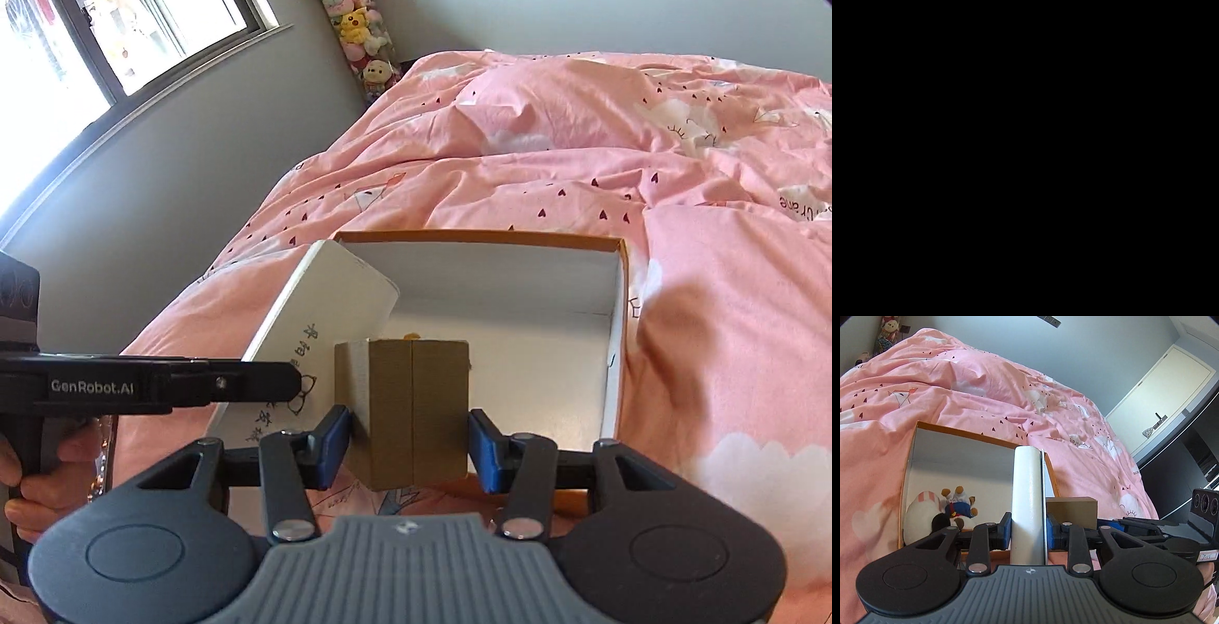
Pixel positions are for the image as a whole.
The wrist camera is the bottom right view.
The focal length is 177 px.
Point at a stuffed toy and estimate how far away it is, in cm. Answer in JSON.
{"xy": [935, 512], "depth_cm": 23.2}
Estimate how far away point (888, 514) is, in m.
0.208
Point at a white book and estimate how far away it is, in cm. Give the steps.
Location: (1027, 496)
Opposite edges: (1012, 505), (1045, 505)
Span in pixels = 1045 - 1012 = 33 px
Actual span ≈ 2.7 cm
Distance = focal length * actual span / span in pixels = 177 * 2.7 / 33 = 14.5 cm
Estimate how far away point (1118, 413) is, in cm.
232.9
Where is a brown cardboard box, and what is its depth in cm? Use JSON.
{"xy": [1073, 505], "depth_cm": 19.4}
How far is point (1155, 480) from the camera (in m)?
1.795
